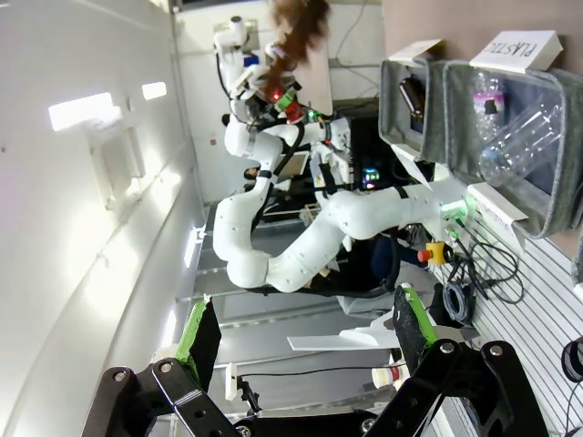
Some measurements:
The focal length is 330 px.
Operator: What's the camera depth reading for the point at 544,404 in centimeters?
Robot: 44.8
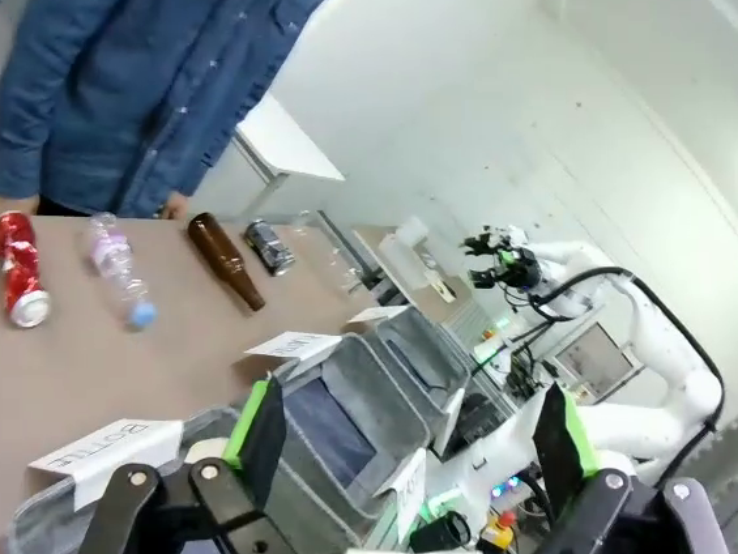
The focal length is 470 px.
Operator: What's the camera depth reading for the point at 182,102 in centimeters?
Robot: 63.2
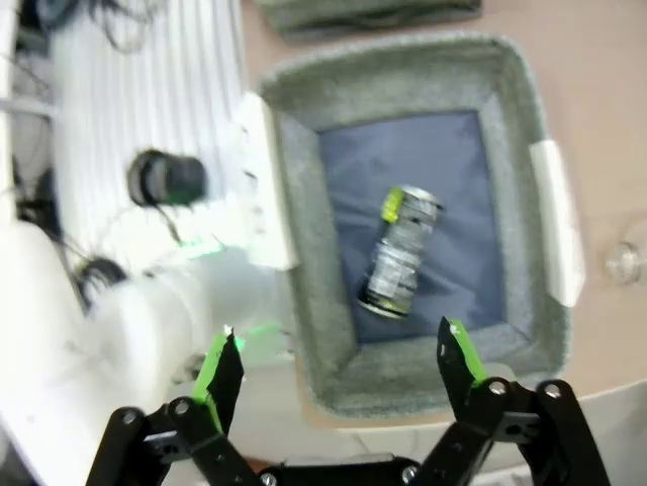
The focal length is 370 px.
Operator: What's the camera depth reading for the point at 440,301 in centimeters?
Robot: 33.7
